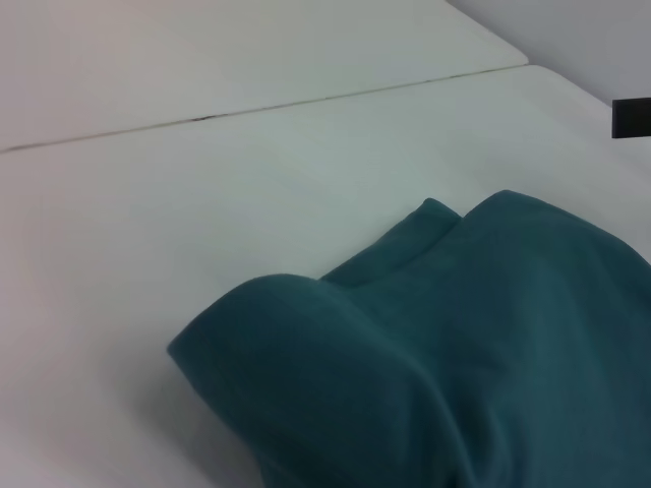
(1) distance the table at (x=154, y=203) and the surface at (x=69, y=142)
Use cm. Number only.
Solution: 5.8
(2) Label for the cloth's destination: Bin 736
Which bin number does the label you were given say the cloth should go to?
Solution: Bin 736
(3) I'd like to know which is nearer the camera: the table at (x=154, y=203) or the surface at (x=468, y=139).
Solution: table at (x=154, y=203)
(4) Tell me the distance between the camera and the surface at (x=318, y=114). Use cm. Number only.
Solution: 43.3
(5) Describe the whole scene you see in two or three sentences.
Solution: A crumpled, dark teal piece of cloth lies on a smooth white surface, filling much of the lower right. A thin dark seam runs across the white surface behind it. A small black shape pokes in at the right edge.
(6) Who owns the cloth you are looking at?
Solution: I can't tell who owns it from the photo.
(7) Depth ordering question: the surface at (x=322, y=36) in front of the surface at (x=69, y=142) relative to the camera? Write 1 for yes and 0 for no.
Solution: 0
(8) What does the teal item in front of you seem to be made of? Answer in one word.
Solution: Fabric
